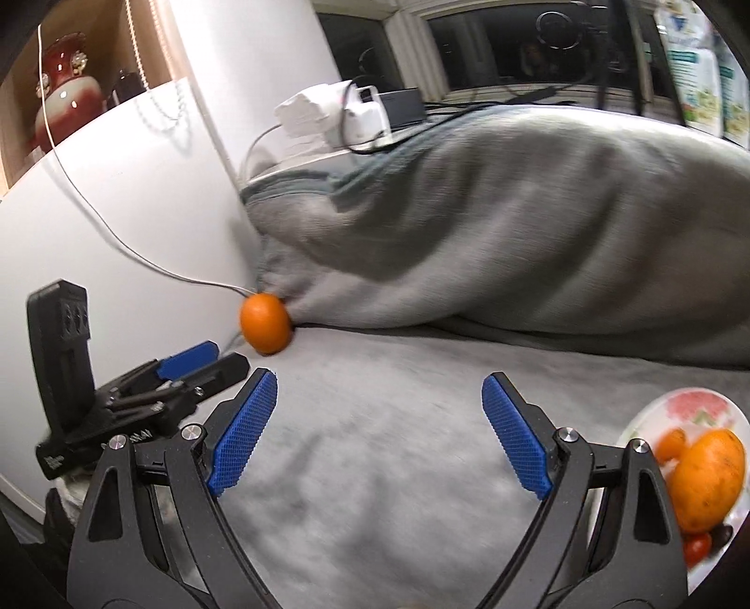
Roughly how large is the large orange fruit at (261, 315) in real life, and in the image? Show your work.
Real span ~ 7.7 cm
Endpoints: (253, 294), (277, 352)
Apparent span = sqrt((277 - 253)**2 + (352 - 294)**2) = 63 px
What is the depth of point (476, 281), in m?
0.214
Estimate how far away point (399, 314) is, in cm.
27.9
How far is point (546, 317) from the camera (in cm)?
20.8
